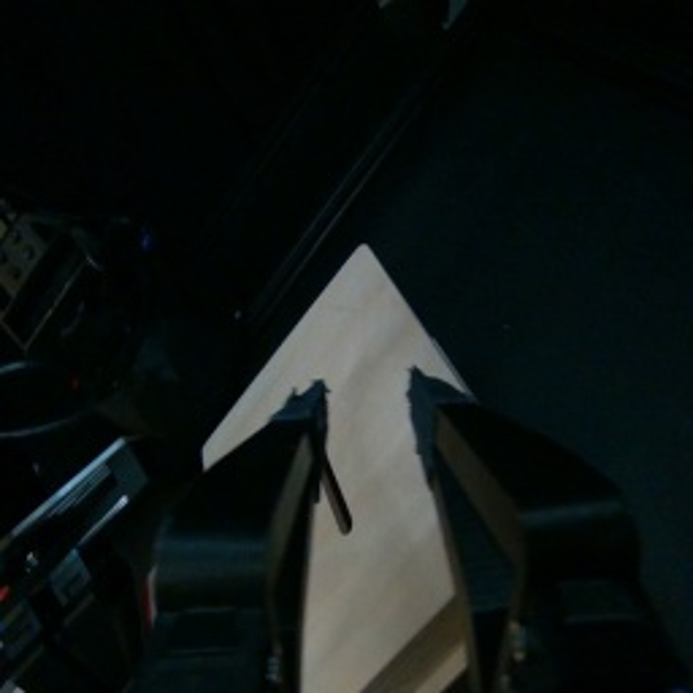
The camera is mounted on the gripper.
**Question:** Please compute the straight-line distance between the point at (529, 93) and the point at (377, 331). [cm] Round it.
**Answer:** 21 centimeters

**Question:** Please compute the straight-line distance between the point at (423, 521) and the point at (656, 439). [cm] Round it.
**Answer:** 13 centimeters

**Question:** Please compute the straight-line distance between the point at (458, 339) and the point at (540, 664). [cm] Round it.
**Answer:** 23 centimeters

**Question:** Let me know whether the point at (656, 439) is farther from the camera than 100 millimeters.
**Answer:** yes

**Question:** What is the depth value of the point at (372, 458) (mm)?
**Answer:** 189 millimeters

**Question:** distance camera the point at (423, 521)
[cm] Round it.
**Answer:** 17 centimeters

